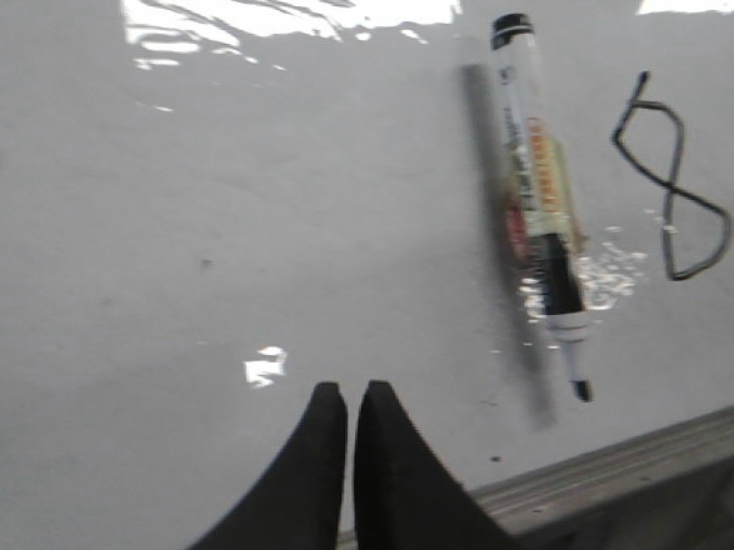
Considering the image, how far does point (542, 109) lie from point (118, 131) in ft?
0.47

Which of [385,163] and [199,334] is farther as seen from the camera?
[385,163]

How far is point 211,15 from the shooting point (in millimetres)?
204

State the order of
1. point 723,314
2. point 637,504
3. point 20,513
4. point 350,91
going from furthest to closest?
point 723,314 > point 637,504 > point 350,91 > point 20,513

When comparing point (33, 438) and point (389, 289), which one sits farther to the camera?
point (389, 289)

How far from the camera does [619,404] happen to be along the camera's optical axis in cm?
25.3

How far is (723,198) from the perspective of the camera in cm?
28.1

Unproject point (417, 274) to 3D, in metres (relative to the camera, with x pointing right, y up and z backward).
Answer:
(0.018, 0.000, -0.225)

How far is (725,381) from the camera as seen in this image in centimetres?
27.2

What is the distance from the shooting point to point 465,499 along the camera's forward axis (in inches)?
3.06

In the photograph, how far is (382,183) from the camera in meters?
0.22

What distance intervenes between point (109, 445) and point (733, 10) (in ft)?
1.06

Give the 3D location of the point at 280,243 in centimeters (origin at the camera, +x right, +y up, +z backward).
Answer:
(-2.9, 1.1, -20.9)

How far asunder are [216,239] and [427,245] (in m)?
0.08

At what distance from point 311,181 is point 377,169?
0.082 feet

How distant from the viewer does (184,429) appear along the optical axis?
0.20m

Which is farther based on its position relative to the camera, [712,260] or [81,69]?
[712,260]

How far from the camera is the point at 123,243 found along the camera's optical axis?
19.2 cm

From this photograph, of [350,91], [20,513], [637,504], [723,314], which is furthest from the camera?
[723,314]

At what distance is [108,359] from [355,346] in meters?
0.08

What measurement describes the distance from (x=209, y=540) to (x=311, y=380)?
5.60 inches

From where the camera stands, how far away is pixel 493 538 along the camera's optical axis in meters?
0.07

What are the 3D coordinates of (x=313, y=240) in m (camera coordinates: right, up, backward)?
(-0.019, 0.012, -0.213)
